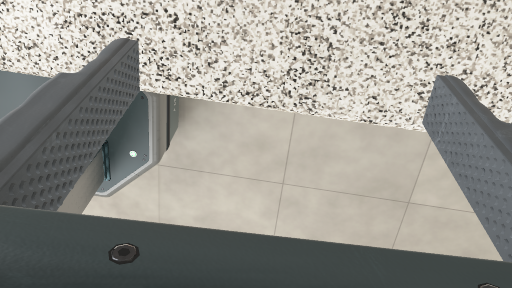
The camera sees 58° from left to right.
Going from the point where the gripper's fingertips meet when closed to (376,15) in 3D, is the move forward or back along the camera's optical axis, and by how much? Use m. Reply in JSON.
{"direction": "forward", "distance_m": 0.227}

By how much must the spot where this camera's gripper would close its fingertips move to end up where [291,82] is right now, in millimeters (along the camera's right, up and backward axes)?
(24, 36, -272)

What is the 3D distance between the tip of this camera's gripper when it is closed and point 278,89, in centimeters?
27.9

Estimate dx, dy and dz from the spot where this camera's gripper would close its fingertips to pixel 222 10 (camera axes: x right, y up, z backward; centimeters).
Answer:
(-4.5, 10.1, -24.1)

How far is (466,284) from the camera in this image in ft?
0.245

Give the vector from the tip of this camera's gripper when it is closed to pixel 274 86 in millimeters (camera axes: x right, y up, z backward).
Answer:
(7, 33, -276)

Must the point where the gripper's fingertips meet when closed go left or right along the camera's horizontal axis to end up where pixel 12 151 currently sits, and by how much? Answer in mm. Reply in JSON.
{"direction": "left", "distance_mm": 72}

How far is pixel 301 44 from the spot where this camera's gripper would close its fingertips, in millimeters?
261

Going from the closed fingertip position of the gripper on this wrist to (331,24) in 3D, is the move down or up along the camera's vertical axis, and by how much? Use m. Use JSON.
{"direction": "up", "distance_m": 0.087}

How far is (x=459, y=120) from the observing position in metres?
0.173

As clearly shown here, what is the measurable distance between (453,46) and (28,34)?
1.399ft

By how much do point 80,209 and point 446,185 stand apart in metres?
1.172

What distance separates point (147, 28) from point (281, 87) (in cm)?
14.8

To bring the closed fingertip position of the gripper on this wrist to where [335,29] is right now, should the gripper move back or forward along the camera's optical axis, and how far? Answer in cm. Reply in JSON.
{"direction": "forward", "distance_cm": 23.8}

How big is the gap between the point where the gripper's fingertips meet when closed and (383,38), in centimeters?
27.2

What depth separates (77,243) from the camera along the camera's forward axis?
7.4 centimetres

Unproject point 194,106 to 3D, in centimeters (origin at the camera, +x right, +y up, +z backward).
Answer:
(-20.3, 12.4, -153.3)

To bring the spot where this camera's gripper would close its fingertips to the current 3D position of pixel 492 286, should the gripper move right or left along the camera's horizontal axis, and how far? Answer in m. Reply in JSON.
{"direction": "right", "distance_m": 0.025}

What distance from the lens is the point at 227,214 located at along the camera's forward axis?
5.775 ft

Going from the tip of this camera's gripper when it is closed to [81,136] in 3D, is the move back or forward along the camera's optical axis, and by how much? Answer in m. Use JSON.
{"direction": "back", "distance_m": 0.060}
